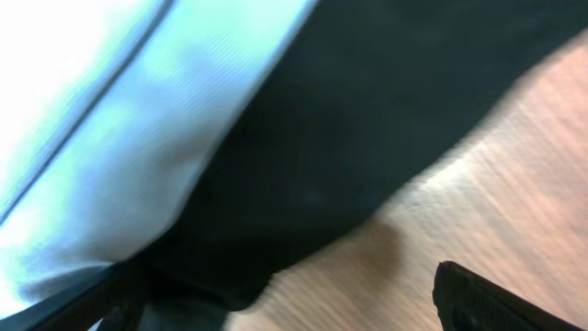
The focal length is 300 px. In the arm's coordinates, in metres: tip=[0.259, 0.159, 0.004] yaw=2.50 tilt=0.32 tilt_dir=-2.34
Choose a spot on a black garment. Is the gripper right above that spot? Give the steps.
Black garment: pixel (397, 69)
Spot straight below the gripper: (291, 260)
Offset right in the image ~ 0.032 m
Offset up in the image ~ 0.064 m
Image right, in the arm's axes = (cos(yaw), sin(yaw)) = (cos(2.50), sin(2.50)) = (-0.801, 0.598)
Image up, in the arm's axes = (-sin(yaw), cos(yaw)) = (-0.598, -0.801)
Move = offset right * image right + offset up * image up = 0.032 * (-0.801, 0.598) + 0.064 * (-0.598, -0.801) = (-0.064, -0.032) m
Target = tip + move = (0.259, 0.159) + (-0.064, -0.032) = (0.195, 0.127) m
Length of the move = sqrt((-0.064)**2 + (-0.032)**2) = 0.072 m
Lined up (within 0.02 m)? 0.072 >= 0.02, so no
